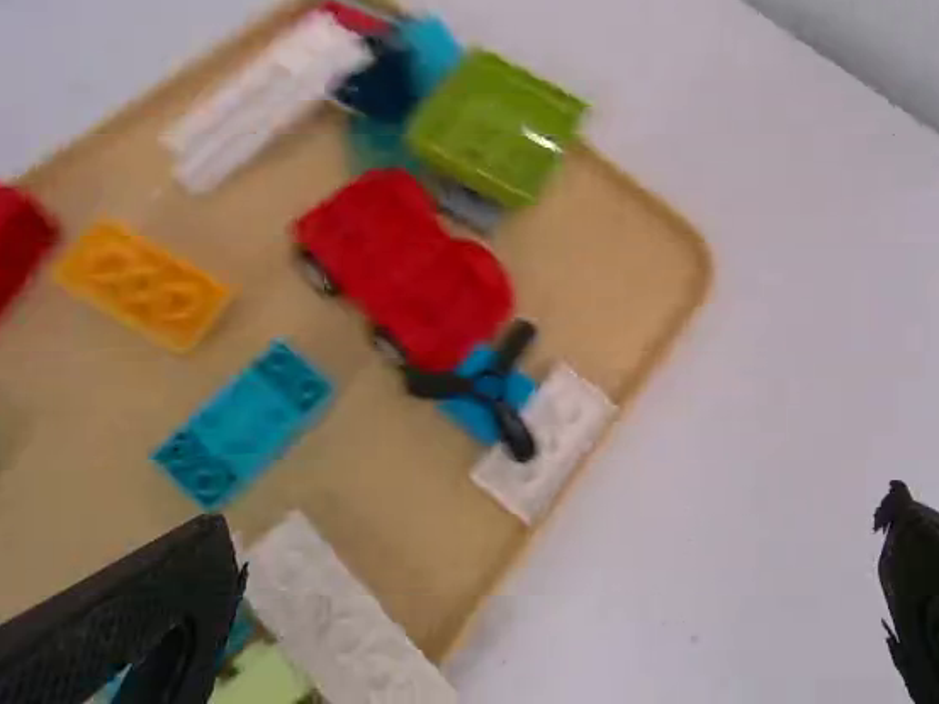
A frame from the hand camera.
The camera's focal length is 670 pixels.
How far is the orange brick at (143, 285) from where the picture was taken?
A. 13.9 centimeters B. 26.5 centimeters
B.
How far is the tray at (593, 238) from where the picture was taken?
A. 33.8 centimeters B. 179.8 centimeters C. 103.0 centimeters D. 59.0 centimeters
A.
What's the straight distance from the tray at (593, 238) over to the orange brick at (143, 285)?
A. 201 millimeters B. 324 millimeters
A.
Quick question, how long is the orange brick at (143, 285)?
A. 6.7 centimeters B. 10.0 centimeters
A.
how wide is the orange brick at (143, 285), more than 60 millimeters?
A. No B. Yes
A.
